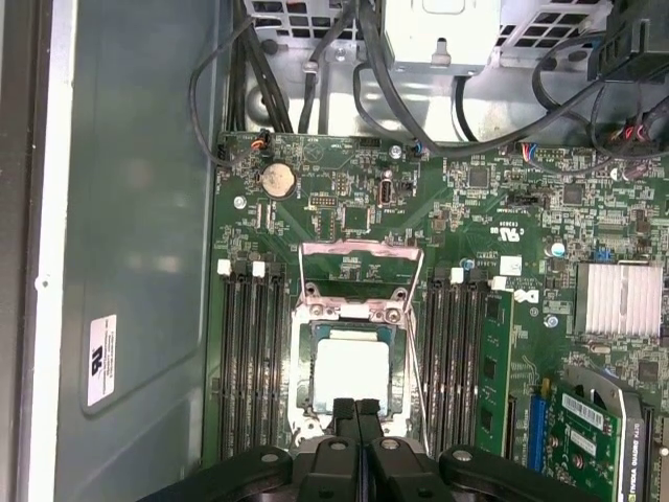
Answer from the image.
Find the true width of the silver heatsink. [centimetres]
approx. 5.0cm
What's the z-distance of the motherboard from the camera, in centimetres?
approx. 24.9cm
